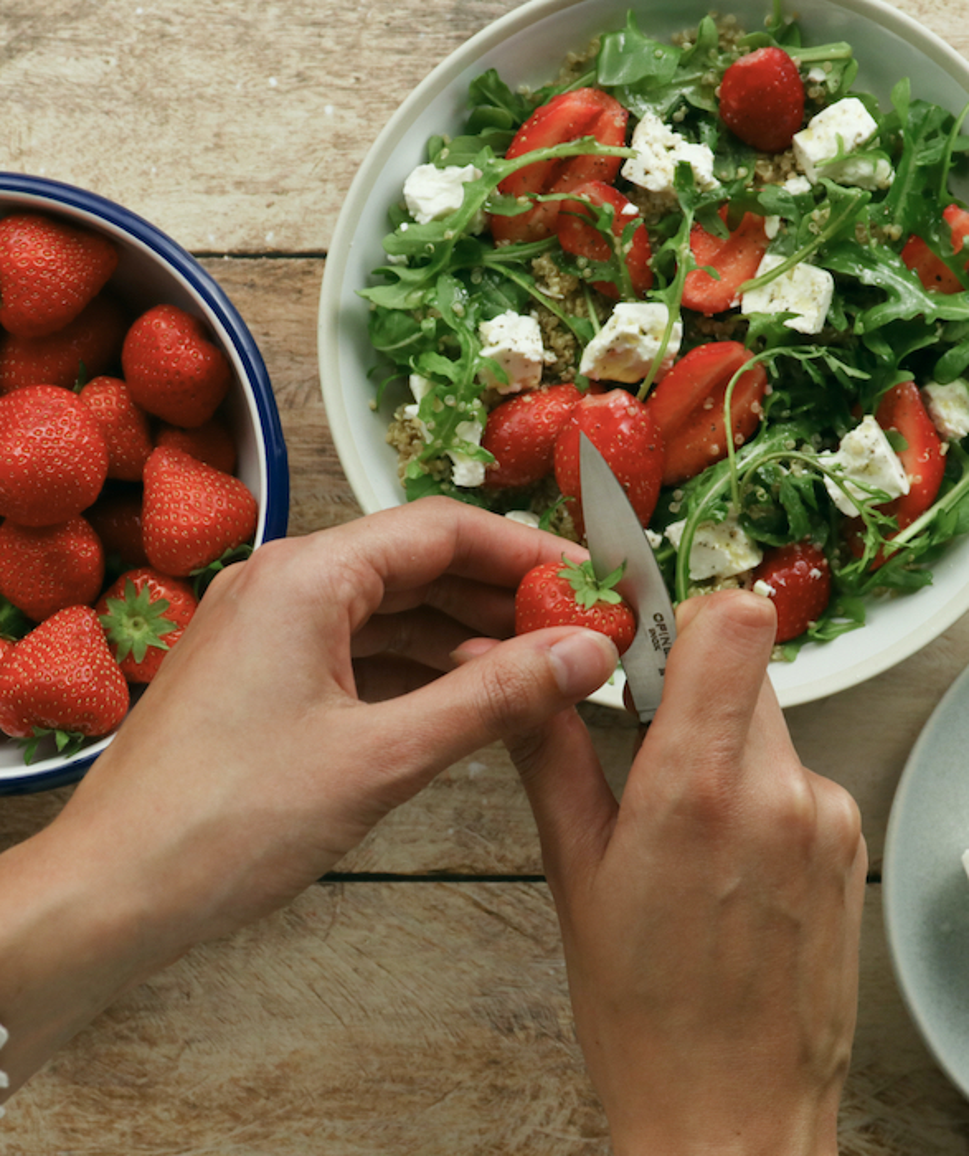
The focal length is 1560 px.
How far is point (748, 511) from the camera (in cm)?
47.0
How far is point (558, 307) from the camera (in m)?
0.479
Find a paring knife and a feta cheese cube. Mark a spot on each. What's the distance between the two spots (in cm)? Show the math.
Paring knife: pixel (636, 578), depth ~ 40.5 cm
Feta cheese cube: pixel (631, 344), depth ~ 45.7 cm
Offset in the image plane ~ 6.9 cm
Depth offset = 45.7 - 40.5 = 5.2 cm
Straight-line distance = sqrt(offset in the image plane**2 + depth offset**2) = sqrt(6.9**2 + 5.2**2) = 8.6 cm
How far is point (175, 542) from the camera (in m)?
0.451
